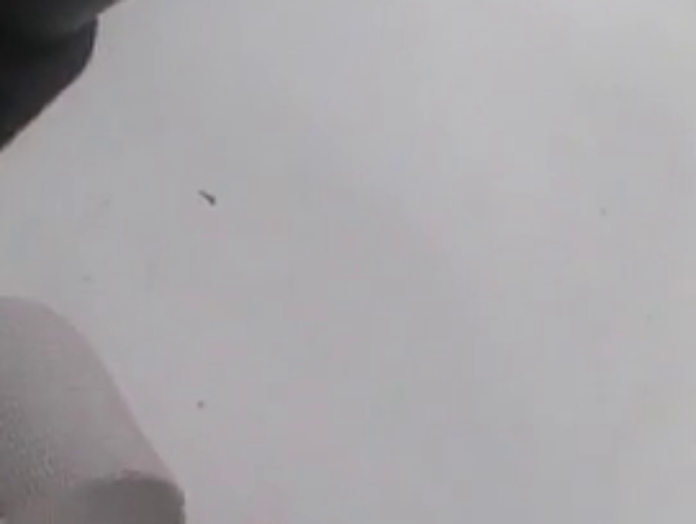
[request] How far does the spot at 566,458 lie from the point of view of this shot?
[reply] About 13.9 in.
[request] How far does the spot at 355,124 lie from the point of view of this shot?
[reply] About 13.5 in.
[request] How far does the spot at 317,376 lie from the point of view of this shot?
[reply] About 12.7 in.
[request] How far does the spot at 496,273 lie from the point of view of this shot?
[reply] About 14.0 in.
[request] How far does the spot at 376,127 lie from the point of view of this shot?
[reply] About 13.6 in.
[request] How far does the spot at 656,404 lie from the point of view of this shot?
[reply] About 14.6 in.
